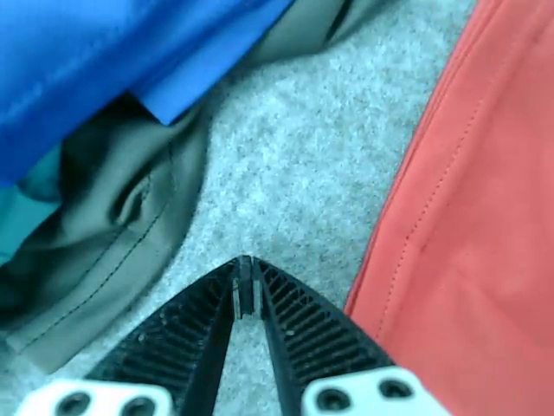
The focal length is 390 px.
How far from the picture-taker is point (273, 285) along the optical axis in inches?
4.46

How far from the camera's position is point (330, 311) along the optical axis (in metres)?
0.098

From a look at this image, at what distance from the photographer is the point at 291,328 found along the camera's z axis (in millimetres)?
95

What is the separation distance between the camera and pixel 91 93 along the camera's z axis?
0.331ft

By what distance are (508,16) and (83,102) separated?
0.133m

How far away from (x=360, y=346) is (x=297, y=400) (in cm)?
2.0

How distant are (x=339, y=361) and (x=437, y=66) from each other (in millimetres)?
106

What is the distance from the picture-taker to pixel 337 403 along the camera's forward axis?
0.074 metres

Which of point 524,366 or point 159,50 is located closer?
point 159,50

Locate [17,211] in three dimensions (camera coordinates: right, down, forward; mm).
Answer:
(-75, 3, 120)

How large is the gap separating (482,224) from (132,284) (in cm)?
12.1

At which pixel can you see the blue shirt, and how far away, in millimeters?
(112, 52), 94 millimeters

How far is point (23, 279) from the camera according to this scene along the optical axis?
0.439 feet

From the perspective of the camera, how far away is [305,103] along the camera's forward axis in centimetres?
13.5

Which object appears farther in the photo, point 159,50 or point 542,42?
point 542,42

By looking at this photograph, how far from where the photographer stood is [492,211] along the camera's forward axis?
5.27 inches

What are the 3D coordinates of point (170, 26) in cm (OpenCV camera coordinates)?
(-2.4, -4.5, 10.0)

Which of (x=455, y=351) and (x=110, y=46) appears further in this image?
(x=455, y=351)
